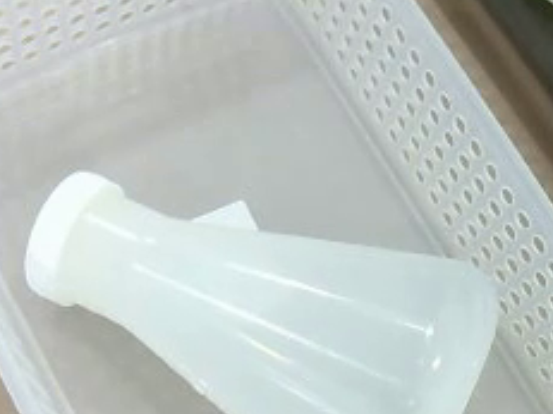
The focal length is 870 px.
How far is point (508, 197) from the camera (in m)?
0.352
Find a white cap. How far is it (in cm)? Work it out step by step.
Location: (82, 190)
Endpoints: (38, 295), (94, 173)
Size in pixels = √((94 − 38)² + (295 − 173)²) = 134 px
True size ≈ 5.1 cm
Distance = focal length × true size ÷ size in pixels = 870 × 5.1 ÷ 134 = 33.1 cm
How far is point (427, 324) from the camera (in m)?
0.292
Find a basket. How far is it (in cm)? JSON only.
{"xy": [216, 46], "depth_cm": 39.7}
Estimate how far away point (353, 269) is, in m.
0.303
